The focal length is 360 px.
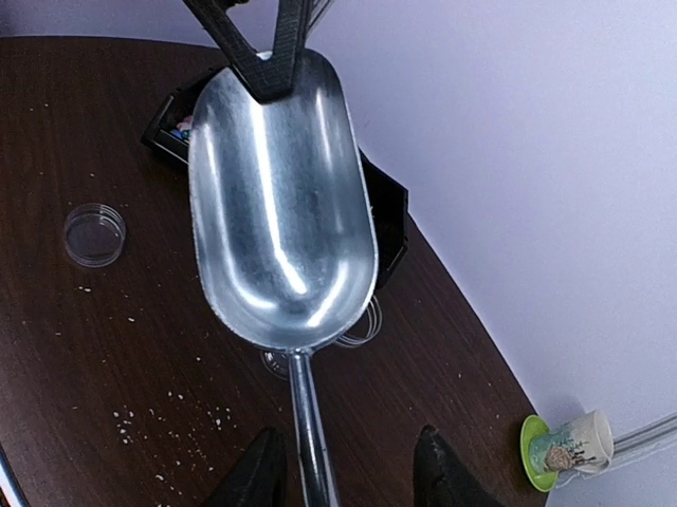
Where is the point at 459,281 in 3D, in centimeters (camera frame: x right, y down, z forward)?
(23.0, 6.1, 68.6)

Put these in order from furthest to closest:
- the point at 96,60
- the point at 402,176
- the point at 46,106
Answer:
the point at 402,176
the point at 96,60
the point at 46,106

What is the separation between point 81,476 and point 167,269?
0.216 m

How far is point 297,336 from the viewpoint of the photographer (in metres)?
0.106

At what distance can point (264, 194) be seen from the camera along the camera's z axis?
0.409 feet

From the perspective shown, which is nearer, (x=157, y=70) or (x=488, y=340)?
(x=157, y=70)

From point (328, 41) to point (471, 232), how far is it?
0.556 meters

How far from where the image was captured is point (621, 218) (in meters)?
0.474

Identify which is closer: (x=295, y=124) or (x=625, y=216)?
(x=295, y=124)

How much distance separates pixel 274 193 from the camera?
0.409ft

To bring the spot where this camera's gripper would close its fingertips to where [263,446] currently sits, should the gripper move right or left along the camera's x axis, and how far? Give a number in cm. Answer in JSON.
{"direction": "left", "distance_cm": 2.1}

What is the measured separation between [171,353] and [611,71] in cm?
73.4

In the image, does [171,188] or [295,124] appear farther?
[171,188]

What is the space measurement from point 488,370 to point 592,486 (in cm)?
35.2

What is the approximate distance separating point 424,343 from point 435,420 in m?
0.119

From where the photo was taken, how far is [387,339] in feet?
1.549

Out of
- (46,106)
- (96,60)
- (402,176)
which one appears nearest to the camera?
(46,106)

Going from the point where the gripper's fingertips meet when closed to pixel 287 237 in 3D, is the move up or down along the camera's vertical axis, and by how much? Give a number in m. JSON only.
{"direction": "up", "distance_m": 0.059}

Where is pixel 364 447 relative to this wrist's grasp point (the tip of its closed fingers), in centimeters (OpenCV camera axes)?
(2.1, 16.2, 26.2)

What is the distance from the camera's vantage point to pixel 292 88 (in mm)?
126

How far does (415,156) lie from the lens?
0.695m

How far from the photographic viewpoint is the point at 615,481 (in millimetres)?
441

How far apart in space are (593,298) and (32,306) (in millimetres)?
772

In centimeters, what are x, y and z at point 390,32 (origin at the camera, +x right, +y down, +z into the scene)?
(10.0, -46.6, 66.2)

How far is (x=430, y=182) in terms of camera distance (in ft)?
2.249

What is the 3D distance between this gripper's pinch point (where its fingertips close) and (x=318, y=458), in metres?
0.010

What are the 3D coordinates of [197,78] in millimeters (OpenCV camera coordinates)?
(-197, -232, 417)
